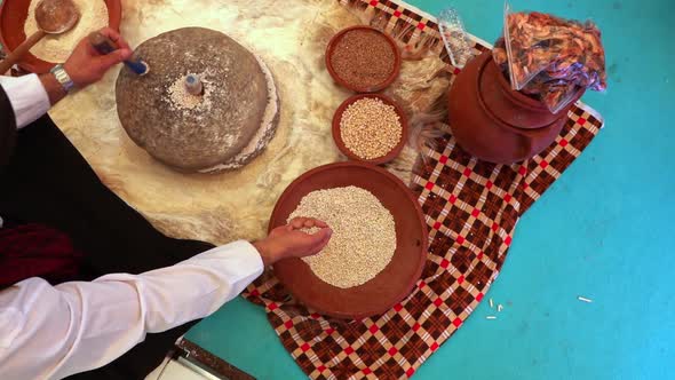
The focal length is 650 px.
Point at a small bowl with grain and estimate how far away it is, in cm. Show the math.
Pixel: (370, 128)
Opposite edges: (333, 118), (405, 139)
Apparent span = √((405 − 333)² + (139 − 118)²) = 75 px
Physical span ≈ 18.7 cm
Distance = focal length × physical span ÷ apparent span = 650 × 18.7 ÷ 75 = 162.1 cm
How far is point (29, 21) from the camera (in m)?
1.716
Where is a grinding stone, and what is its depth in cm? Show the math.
Pixel: (209, 120)
Opposite edges: (117, 80), (276, 121)
Apparent span = √((276 − 117)² + (121 − 80)²) = 164 px
Physical span ≈ 37.3 cm
Distance = focal length × physical span ÷ apparent span = 650 × 37.3 ÷ 164 = 147.8 cm
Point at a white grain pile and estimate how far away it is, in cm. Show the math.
Pixel: (350, 235)
Opposite edges: (335, 188), (365, 282)
Apparent span = √((365 − 335)² + (282 − 188)²) = 99 px
Physical span ≈ 24.0 cm
Distance = focal length × physical span ÷ apparent span = 650 × 24.0 ÷ 99 = 157.6 cm
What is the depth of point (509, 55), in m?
1.323
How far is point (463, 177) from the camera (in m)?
1.645
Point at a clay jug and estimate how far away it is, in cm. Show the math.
Pixel: (499, 116)
Opposite edges: (452, 87), (549, 144)
Apparent span = √((549 − 452)² + (144 − 87)²) = 113 px
Physical span ≈ 25.2 cm
Distance = focal length × physical span ÷ apparent span = 650 × 25.2 ÷ 113 = 145.0 cm
